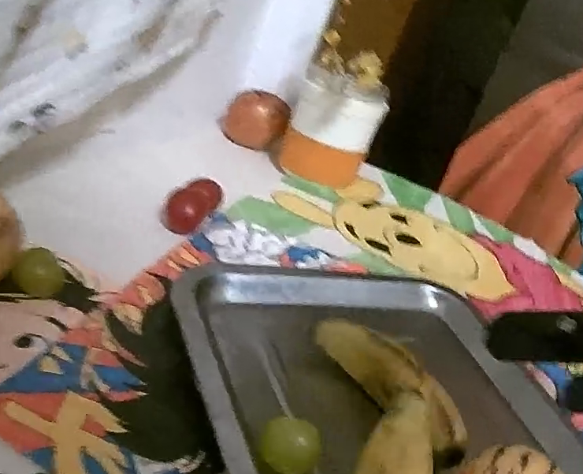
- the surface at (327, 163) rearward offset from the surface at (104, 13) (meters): 0.196
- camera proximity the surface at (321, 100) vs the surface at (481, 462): surface at (481, 462)
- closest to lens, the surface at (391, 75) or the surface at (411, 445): surface at (411, 445)
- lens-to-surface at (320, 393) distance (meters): 0.284
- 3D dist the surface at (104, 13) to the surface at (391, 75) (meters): 0.389
